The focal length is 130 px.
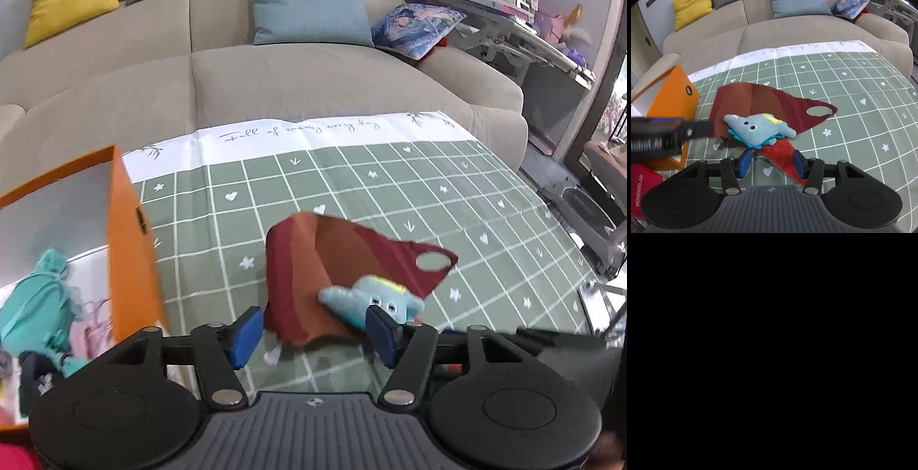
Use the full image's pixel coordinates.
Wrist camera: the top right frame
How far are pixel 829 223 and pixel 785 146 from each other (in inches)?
5.04

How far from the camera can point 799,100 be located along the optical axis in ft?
0.77

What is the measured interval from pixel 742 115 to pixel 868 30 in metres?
0.82

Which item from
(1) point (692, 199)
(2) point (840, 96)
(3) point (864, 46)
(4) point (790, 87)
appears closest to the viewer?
(1) point (692, 199)

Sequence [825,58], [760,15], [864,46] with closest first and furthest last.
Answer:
[825,58], [864,46], [760,15]

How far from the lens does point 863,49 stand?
32.5 centimetres

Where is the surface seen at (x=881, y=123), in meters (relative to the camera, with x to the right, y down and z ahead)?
(0.184, 0.004, 0.174)

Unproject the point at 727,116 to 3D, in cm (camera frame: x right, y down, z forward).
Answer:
(-6.4, -0.6, 18.1)

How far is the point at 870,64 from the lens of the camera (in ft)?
0.90

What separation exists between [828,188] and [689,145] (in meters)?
0.26

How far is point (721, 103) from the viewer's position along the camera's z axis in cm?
19.2

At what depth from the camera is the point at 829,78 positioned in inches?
10.33

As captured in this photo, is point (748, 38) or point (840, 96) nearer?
point (840, 96)

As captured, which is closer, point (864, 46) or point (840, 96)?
point (840, 96)

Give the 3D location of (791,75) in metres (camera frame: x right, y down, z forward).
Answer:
(0.042, -0.104, 0.293)

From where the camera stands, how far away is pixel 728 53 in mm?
509

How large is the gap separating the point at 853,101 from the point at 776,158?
173 mm

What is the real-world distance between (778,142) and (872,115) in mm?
170

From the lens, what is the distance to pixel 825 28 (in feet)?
1.57

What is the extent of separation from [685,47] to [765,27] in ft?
2.75

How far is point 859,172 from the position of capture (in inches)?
2.84

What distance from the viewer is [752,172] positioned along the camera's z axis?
0.18 meters

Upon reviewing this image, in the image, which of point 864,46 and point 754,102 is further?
point 864,46
